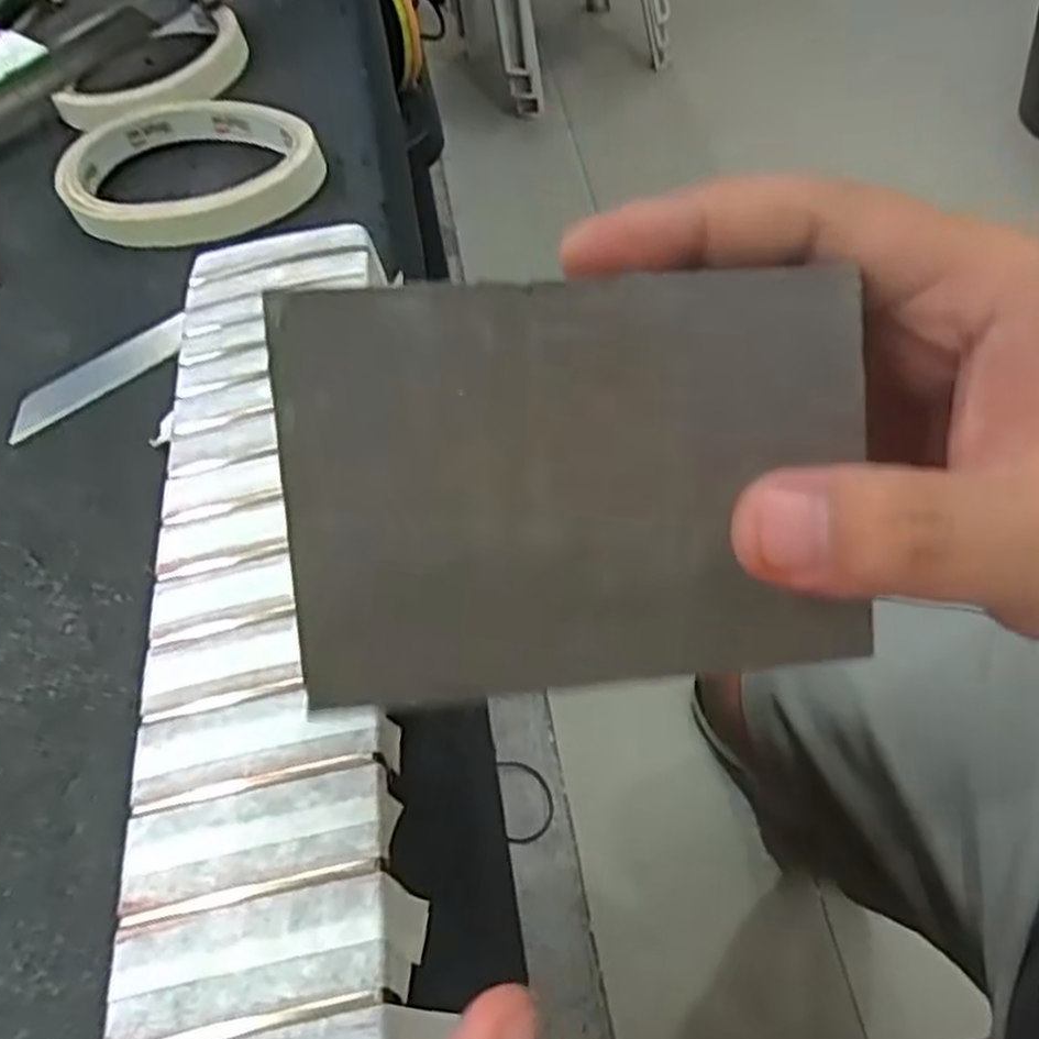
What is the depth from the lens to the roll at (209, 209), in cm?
34.2
